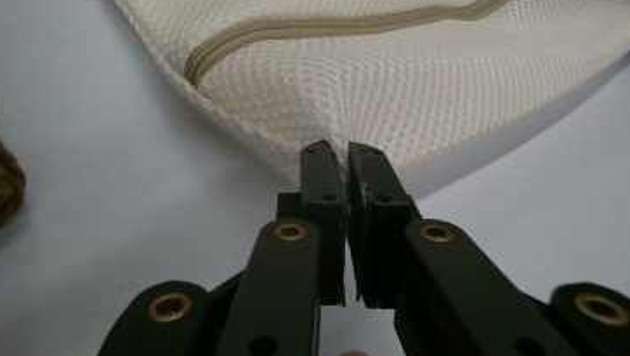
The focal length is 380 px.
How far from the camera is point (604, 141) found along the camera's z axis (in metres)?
0.189

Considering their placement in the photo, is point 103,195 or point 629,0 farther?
point 629,0

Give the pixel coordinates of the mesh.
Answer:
(420, 82)

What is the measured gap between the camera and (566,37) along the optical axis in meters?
0.206

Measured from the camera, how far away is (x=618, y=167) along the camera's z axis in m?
0.182

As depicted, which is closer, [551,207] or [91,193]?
[91,193]

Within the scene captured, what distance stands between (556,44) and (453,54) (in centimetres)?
7.5

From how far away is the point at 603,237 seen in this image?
0.522 ft

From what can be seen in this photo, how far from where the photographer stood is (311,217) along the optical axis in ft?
0.259

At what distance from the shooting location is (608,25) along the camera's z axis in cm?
21.6

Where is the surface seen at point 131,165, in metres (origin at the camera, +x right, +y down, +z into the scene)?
(-0.060, -0.004, 0.120)

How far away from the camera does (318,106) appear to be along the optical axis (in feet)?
0.372

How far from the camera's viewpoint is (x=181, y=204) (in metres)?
0.118

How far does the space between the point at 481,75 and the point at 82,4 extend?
0.557 ft

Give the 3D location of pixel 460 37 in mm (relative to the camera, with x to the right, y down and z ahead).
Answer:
(70, -68, 182)

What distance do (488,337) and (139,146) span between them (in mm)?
114

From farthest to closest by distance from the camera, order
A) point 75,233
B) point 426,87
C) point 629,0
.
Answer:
point 629,0
point 426,87
point 75,233

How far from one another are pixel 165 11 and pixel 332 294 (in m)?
0.129
